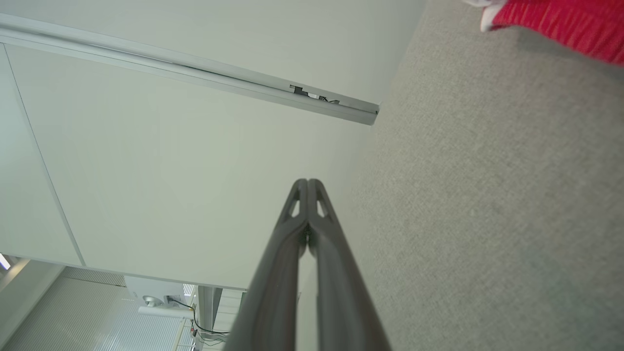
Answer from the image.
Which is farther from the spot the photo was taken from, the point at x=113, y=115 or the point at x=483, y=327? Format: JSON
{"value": "point at x=113, y=115"}
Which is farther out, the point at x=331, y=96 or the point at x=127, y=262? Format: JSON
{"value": "point at x=127, y=262"}
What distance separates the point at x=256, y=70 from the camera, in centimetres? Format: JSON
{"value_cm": 63.0}
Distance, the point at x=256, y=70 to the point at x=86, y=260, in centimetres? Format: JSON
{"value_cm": 119.6}
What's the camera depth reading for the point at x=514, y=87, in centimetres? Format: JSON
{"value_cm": 15.3}
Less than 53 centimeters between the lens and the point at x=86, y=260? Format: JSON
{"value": false}
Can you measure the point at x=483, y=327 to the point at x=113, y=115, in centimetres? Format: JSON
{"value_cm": 91.0}
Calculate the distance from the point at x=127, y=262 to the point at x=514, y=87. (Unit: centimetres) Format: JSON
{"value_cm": 142.1}
